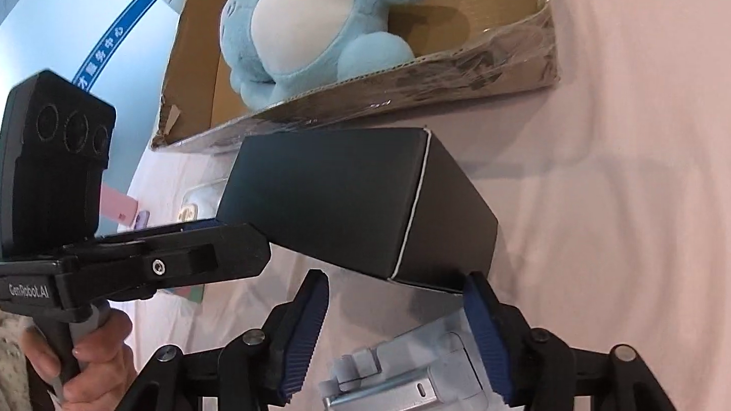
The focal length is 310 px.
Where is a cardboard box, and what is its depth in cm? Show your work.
Position in the image: (381, 203)
Endpoints: (346, 268), (381, 128)
Size in pixels = sqrt((381 - 346)^2 + (268 - 128)^2) = 144 px
True size: about 4.5 cm
Depth = focal length * true size / size in pixels = 310 * 4.5 / 144 = 9.7 cm
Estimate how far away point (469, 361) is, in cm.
13.3
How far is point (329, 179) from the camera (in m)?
0.103
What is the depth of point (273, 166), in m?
0.123
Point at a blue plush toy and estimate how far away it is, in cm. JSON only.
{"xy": [302, 25], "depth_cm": 17.6}
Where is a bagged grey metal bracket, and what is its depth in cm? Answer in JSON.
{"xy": [420, 388], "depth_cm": 13.0}
